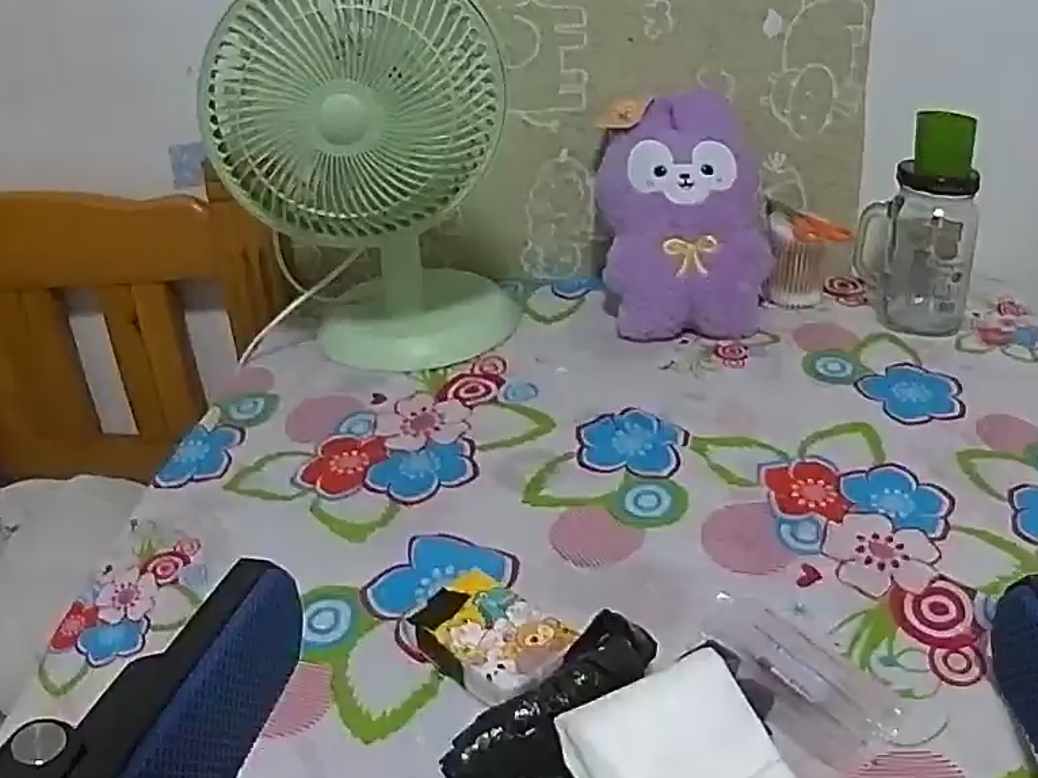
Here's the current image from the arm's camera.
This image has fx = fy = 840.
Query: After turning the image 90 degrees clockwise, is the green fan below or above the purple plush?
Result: Above.
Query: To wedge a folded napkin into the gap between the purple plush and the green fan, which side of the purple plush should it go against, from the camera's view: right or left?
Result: Left.
